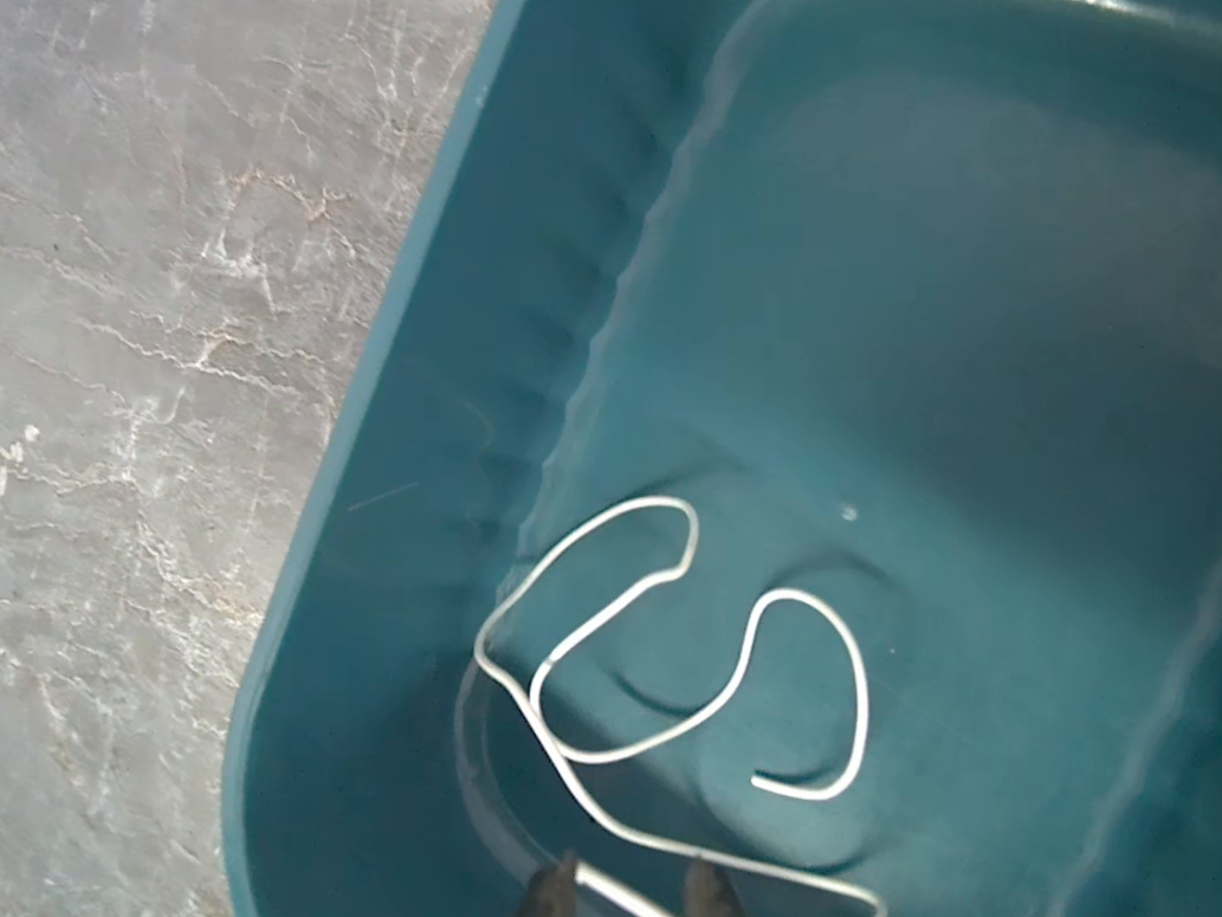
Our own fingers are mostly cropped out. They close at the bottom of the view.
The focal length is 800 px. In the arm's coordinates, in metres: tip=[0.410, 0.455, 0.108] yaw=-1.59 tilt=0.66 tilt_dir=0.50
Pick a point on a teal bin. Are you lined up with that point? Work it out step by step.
Teal bin: pixel (1090, 185)
Going straight down, the gripper lands at: (758, 734)
Offset right in the image ≈ 0.070 m
Offset up in the image ≈ 0.105 m
Image right, in the arm's axes = (cos(yaw), sin(yaw)) = (cos(-1.59), sin(-1.59)) = (-0.019, -1.000)
Image up, in the arm's axes = (-sin(yaw), cos(yaw)) = (1.000, -0.019)
Move = offset right × image right + offset up × image up = 0.070 × (-0.019, -1.000) + 0.105 × (1.000, -0.019) = (0.104, -0.072) m
Target = tip + move = (0.410, 0.455) + (0.104, -0.072) = (0.514, 0.383) m
Distance to move = √(0.104² + (-0.072)²) = 0.126 m
Lined up (within 0.02 m)? 0.126 ≥ 0.02, so no
